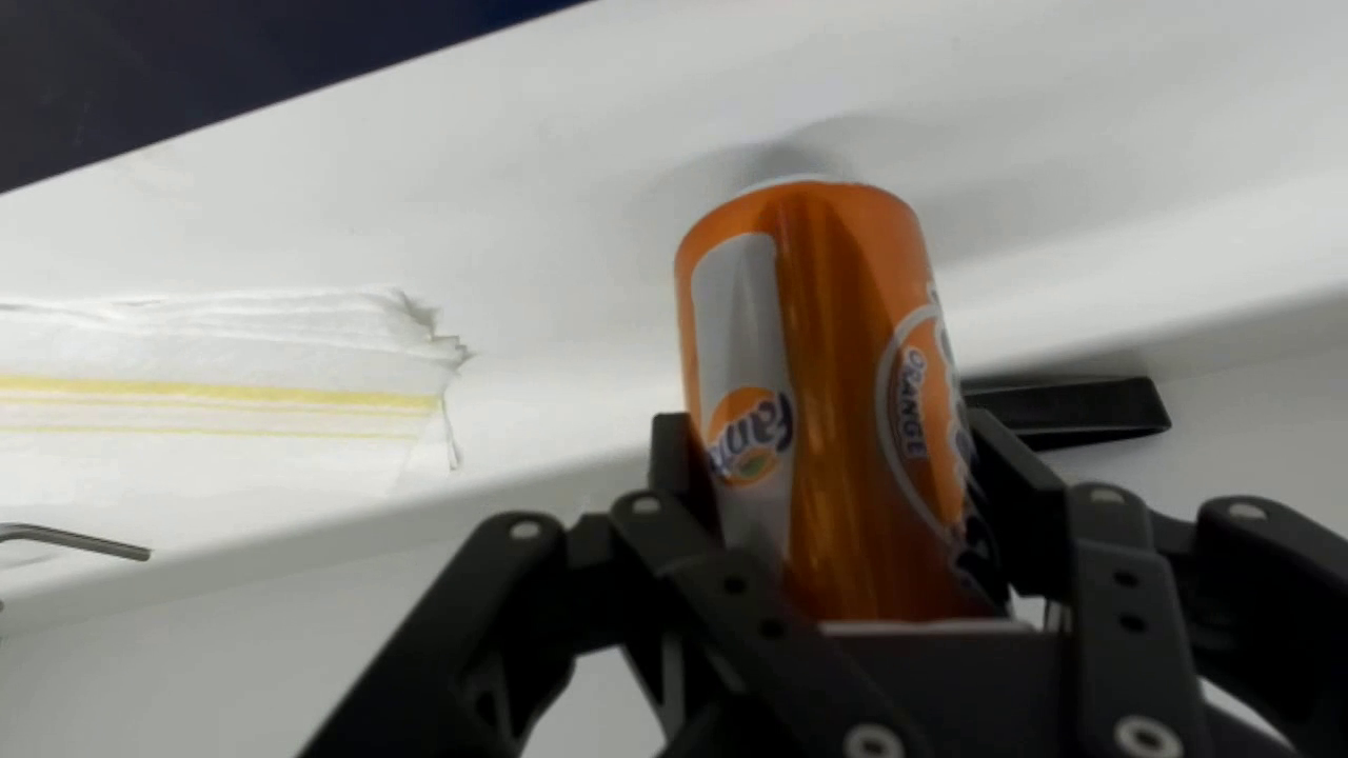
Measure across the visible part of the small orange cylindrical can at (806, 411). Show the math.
Real size ≈ 5.1 cm
Edge pixels: (695, 433), (958, 382)
Size in pixels = √((958 - 695)² + (433 - 382)²) = 268 px
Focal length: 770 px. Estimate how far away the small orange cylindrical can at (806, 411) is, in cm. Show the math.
Depth = focal length · real size / size in pixels = 770 · 5.1 / 268 = 14.7 cm
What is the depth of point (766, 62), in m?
0.155
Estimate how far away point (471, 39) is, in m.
0.140
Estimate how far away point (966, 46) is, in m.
0.159
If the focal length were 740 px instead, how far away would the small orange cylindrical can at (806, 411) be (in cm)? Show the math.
Depth = focal length · real size / size in pixels = 740 · 5.1 / 268 = 14.1 cm
